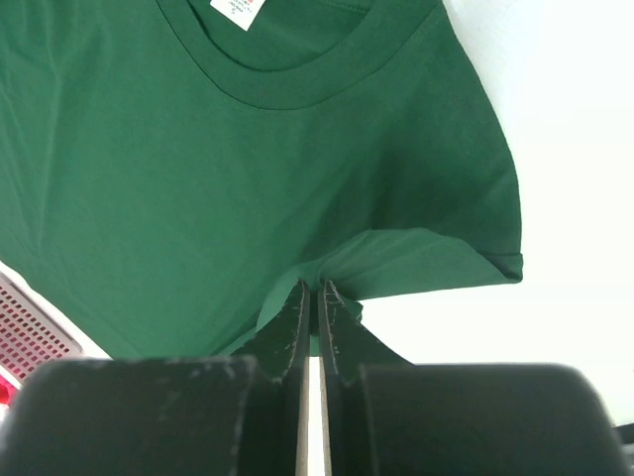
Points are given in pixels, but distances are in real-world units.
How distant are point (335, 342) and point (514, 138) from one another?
0.17 metres

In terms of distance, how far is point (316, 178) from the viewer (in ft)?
0.89

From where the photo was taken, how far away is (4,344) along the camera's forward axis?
577mm

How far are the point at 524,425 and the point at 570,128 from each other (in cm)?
20.8

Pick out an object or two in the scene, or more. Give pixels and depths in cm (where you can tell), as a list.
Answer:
- green fabric (328,268)
- collar (287,94): 24.6 cm

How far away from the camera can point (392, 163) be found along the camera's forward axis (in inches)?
9.45

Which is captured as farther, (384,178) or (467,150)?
(384,178)

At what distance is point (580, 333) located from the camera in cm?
24.9

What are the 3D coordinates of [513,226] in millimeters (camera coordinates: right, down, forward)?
(116, -10, 228)

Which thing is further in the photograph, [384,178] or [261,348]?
[384,178]

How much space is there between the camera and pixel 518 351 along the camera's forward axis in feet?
0.91

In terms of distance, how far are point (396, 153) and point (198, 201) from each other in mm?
184

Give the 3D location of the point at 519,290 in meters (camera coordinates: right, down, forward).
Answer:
(0.131, 0.030, 0.251)

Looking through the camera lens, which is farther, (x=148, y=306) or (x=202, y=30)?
(x=148, y=306)

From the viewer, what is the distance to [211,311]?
420 mm

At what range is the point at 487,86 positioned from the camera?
19.8 cm

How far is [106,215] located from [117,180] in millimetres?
60

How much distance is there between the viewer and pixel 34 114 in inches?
14.84
